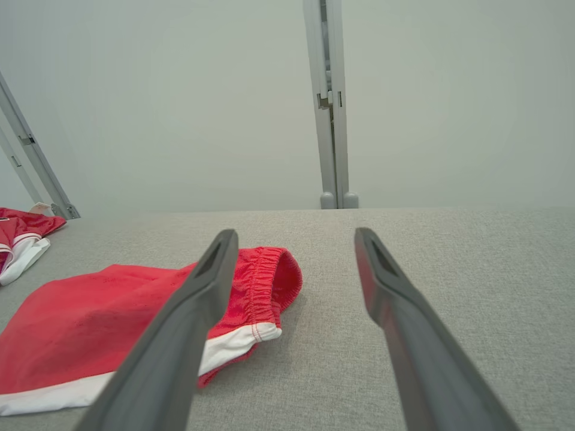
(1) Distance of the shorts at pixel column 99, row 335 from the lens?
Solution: 10.0 in or so.
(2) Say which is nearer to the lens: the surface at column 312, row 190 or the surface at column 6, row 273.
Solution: The surface at column 6, row 273 is in front.
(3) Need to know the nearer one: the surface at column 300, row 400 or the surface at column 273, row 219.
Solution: The surface at column 300, row 400, I think.
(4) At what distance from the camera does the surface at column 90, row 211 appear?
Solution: Maybe 43.7 in.
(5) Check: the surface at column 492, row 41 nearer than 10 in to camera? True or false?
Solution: false
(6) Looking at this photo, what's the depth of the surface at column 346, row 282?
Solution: Estimated at 12.7 in.
